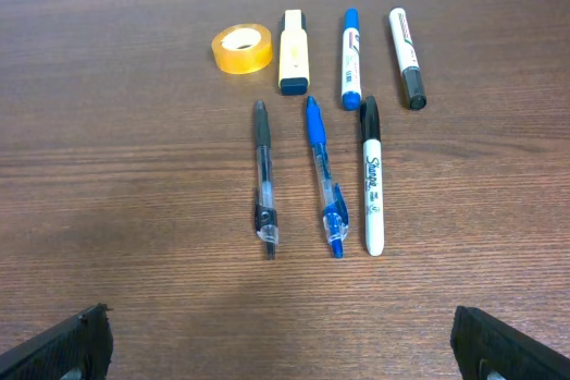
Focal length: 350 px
fingers to the black Sharpie near (372, 173) forward along the approach axis: 15 centimeters
gap fingertips the grey pen near (263, 179): 16 centimeters
the blue pen near (323, 173) forward distance from tips along the gripper's pointing direction: 15 centimeters
the black Sharpie near (372, 173) sideways distance from gripper: right by 6 centimeters
